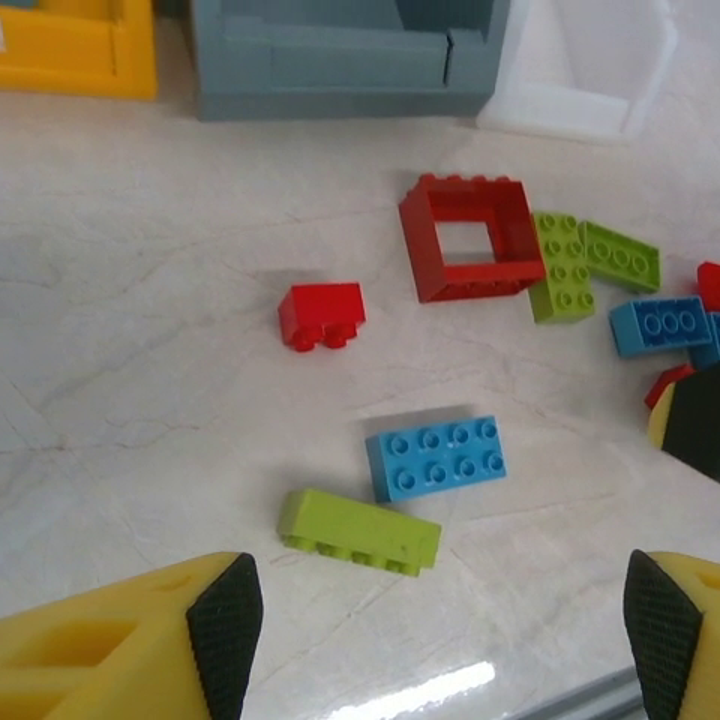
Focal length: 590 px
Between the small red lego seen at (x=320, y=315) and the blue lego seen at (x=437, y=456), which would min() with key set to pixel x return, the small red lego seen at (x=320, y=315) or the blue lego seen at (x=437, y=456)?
The small red lego.
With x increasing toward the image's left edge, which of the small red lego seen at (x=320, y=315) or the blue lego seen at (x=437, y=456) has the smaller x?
The blue lego.
